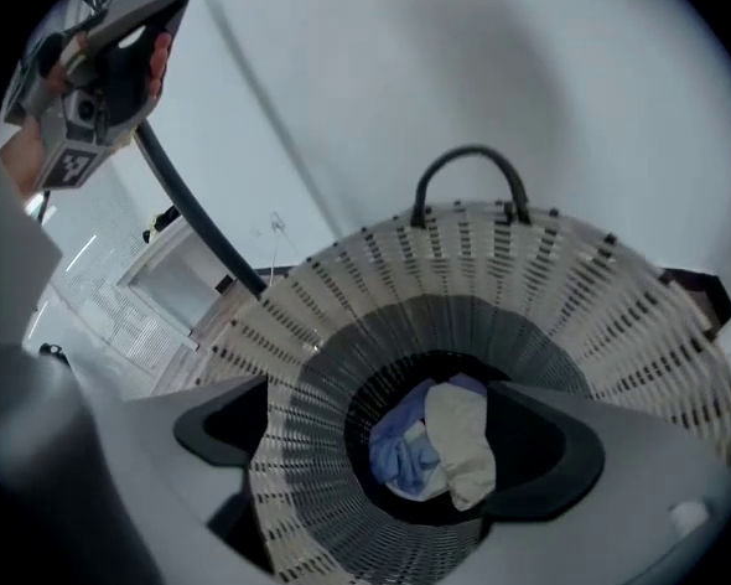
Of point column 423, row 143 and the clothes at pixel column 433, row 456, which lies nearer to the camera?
The clothes at pixel column 433, row 456
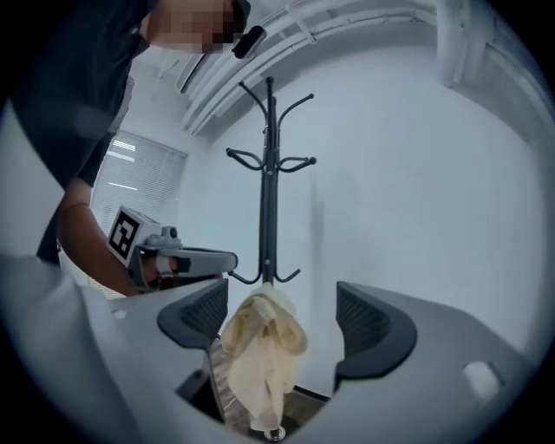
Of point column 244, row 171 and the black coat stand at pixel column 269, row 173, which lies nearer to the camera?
The black coat stand at pixel column 269, row 173
